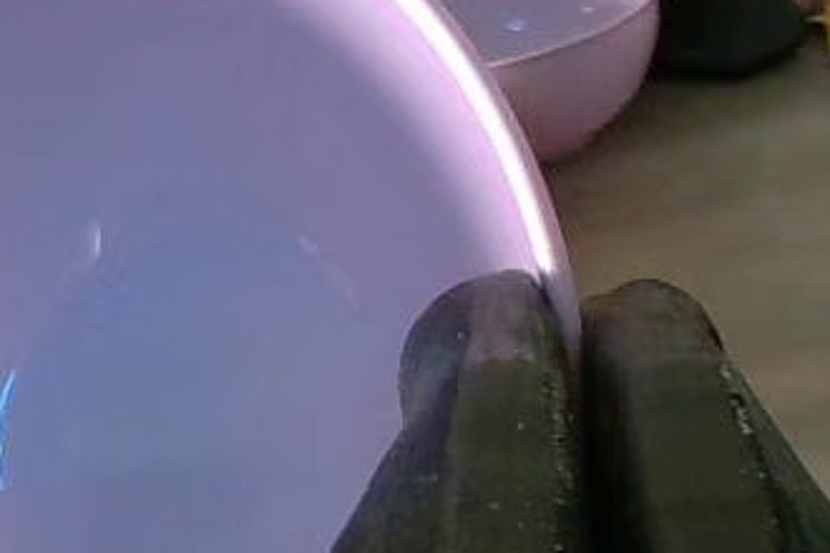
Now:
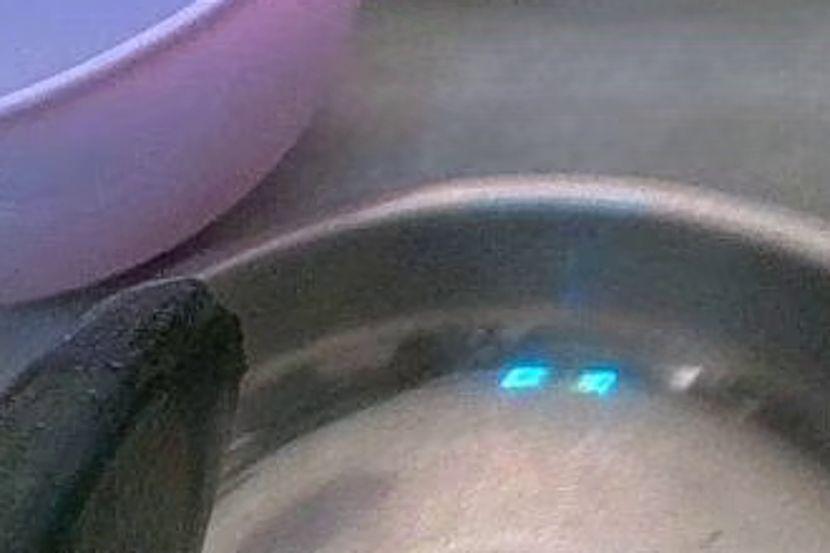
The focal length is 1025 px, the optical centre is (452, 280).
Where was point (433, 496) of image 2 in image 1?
out of view
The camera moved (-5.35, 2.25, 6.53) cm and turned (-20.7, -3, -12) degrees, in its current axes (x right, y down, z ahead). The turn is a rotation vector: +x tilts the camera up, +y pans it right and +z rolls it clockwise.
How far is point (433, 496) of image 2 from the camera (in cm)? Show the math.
In image 1: out of view, so can't triangulate
Depth by eye ≈ 14.0 cm
